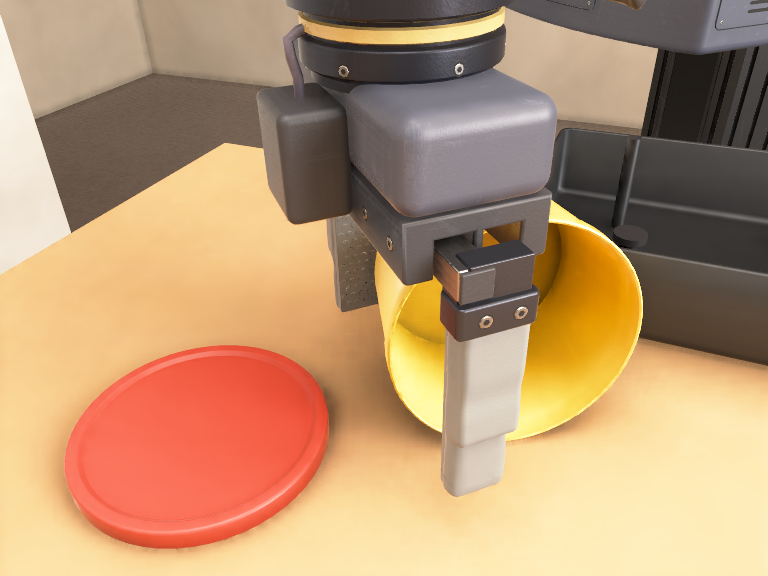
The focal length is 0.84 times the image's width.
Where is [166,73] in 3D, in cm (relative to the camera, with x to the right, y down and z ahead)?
(-123.6, -121.9, 370.7)

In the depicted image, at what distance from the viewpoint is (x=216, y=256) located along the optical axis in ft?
1.351

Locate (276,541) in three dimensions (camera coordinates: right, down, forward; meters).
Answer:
(-0.039, 0.093, 0.239)

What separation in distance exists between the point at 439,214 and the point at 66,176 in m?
2.695

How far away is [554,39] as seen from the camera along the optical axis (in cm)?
278.4

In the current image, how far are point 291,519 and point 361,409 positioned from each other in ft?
0.208

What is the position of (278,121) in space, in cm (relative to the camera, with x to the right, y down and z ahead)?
(-3.0, -4.8, 18.7)

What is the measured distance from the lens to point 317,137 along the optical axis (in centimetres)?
19.2

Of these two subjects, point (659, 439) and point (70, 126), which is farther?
point (70, 126)

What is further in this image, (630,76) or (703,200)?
(630,76)

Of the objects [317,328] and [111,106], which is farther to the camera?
[111,106]

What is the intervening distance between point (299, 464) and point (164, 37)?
3.814 metres

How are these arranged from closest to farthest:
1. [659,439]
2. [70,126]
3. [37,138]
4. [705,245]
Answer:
[659,439] → [705,245] → [37,138] → [70,126]

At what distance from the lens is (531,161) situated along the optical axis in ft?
0.575

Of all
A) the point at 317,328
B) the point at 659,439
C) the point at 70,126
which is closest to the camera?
the point at 659,439

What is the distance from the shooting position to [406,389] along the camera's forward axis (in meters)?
0.266

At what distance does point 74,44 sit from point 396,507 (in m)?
3.585

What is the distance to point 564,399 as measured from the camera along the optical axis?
0.928 ft

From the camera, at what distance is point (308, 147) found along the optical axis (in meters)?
0.193

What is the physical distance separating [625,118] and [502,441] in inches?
114.67

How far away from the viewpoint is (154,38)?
3616mm

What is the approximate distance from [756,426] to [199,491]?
234mm

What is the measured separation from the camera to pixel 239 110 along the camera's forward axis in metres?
3.152
